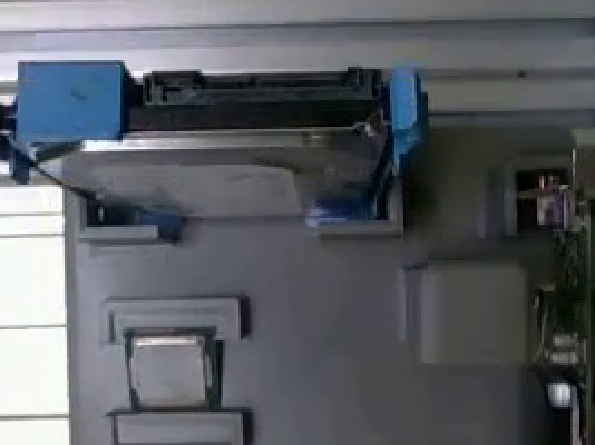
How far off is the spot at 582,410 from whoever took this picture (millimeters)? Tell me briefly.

The distance from the camera to the spot at 582,410 is 290 millimeters.

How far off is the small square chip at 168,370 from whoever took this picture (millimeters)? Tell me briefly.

The distance from the camera to the small square chip at 168,370 is 359 millimeters.

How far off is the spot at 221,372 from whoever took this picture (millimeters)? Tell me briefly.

The distance from the camera to the spot at 221,372 is 366 millimeters.

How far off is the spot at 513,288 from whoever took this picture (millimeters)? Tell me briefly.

The distance from the camera to the spot at 513,288 is 232 millimeters.

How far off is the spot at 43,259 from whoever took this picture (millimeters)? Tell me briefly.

The distance from the camera to the spot at 43,259 is 380 millimeters.

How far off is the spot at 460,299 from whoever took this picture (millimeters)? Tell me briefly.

The distance from the camera to the spot at 460,299 is 232 millimeters.

